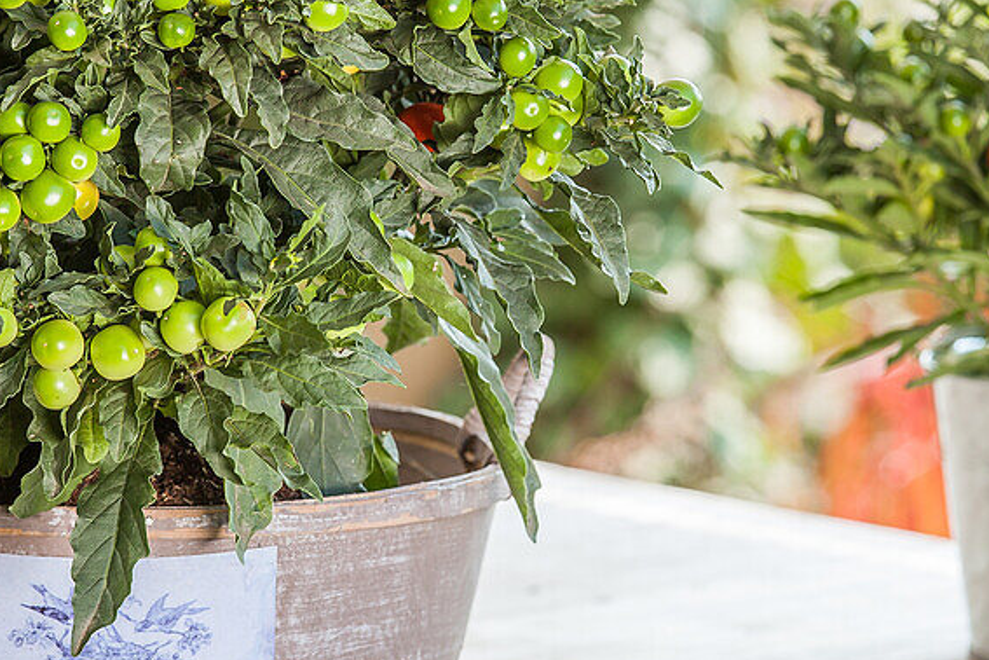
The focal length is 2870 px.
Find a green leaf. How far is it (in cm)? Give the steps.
Position in the image: (477, 378)
Edge pixels: (403, 240), (538, 531)
Size in the image = sqrt((538 - 403)^2 + (531 - 240)^2) = 321 px
Physical size ≈ 9.2 cm
Distance = focal length * physical size / size in the image = 2870 * 9.2 / 321 = 82.3 cm
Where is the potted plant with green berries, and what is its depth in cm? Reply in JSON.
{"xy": [88, 243], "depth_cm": 78.8}
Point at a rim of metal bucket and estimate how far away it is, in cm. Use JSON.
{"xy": [328, 510], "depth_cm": 81.6}
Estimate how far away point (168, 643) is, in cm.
81.3
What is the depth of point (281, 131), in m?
0.759
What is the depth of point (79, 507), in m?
0.781
